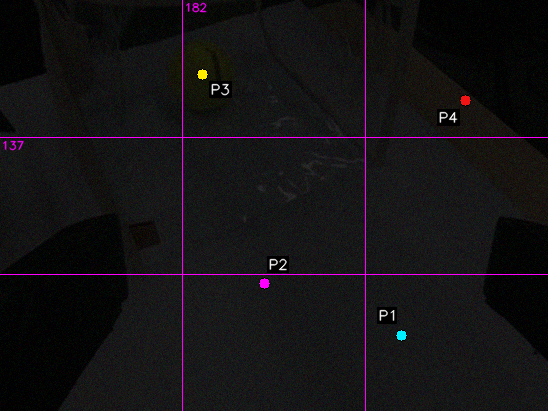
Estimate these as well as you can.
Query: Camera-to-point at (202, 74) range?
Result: roughly 0.352 metres
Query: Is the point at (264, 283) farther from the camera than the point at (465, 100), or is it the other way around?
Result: the point at (465, 100)
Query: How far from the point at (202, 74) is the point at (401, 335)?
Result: roughly 0.284 metres
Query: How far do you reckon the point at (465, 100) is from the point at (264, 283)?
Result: roughly 0.335 metres
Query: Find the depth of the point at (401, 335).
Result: roughly 0.279 metres
